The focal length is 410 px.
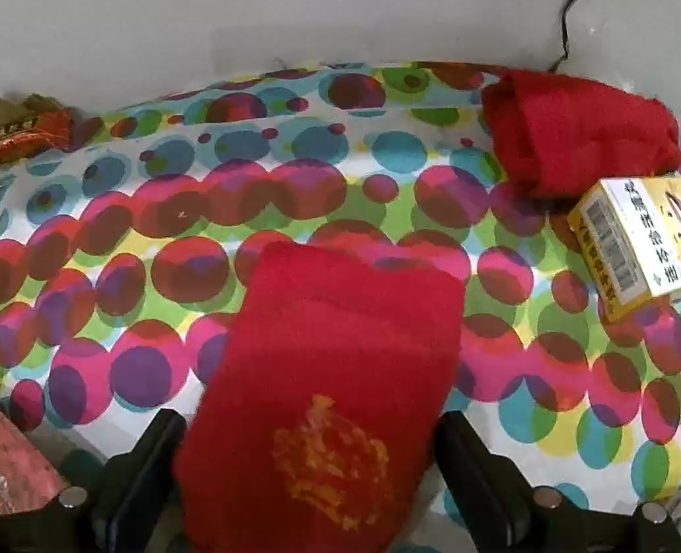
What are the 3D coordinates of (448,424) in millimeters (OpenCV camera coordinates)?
(29, 39, 100)

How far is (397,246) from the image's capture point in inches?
5.86

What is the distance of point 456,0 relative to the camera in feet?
0.531

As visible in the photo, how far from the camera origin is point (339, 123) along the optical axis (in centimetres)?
17.5

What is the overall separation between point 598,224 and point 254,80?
17.3 centimetres

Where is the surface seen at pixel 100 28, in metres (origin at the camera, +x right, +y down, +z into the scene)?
(-0.112, -0.123, 0.143)

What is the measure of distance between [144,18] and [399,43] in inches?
5.04

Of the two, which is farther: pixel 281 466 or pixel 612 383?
pixel 612 383

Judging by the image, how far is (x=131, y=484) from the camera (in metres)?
0.071

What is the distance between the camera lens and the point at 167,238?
0.148 m

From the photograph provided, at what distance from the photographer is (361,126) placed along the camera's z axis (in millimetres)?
175

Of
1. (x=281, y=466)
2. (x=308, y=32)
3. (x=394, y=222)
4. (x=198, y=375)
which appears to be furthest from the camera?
(x=308, y=32)

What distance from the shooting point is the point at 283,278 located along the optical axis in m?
0.123

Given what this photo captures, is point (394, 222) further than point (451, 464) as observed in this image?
Yes

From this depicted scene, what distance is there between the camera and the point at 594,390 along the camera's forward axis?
0.126 metres

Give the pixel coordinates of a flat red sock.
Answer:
(324, 416)

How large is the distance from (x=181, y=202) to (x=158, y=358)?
65mm

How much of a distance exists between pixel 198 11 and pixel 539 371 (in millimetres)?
209
